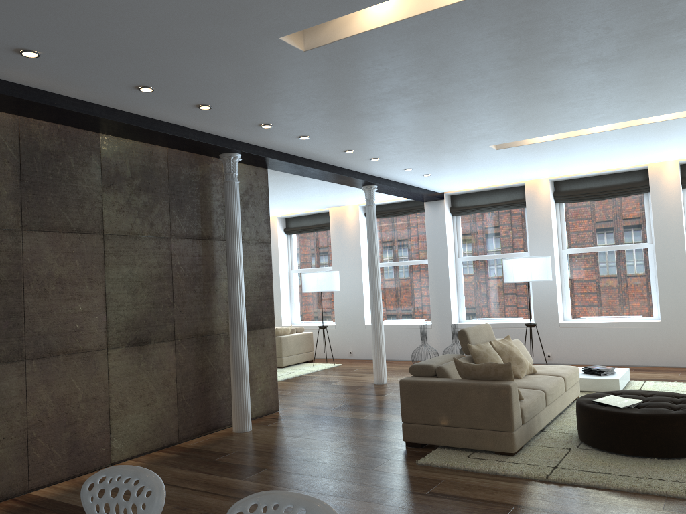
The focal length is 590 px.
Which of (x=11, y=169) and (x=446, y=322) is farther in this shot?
(x=446, y=322)

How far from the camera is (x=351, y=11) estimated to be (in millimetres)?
3384

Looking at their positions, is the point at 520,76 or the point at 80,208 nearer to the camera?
the point at 520,76

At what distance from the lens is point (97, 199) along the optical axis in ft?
17.0

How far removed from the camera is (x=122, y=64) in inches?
156

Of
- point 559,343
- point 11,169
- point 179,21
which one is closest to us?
point 179,21

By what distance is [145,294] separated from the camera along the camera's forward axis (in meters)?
5.54

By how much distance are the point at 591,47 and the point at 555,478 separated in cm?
301

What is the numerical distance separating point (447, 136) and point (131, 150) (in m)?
3.24

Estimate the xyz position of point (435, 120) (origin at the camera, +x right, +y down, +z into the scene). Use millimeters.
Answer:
(901, -1324, 5770)

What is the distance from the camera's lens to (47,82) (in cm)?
423

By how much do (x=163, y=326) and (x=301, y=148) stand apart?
244 centimetres

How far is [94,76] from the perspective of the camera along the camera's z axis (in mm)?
4161

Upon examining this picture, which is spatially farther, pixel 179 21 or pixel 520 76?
pixel 520 76

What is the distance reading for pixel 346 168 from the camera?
7.86 meters

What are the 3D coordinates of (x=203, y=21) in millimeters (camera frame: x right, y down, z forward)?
(-800, -1353, 3403)

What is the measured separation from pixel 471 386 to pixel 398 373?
4.75m

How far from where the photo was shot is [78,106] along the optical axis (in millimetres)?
4606

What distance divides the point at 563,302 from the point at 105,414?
742cm

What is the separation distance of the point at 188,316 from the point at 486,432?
305 cm

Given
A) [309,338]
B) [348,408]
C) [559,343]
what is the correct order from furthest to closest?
[309,338], [559,343], [348,408]

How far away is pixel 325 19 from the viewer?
347 centimetres

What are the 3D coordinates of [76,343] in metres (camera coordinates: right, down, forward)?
(-2.21, 0.72, 4.91)
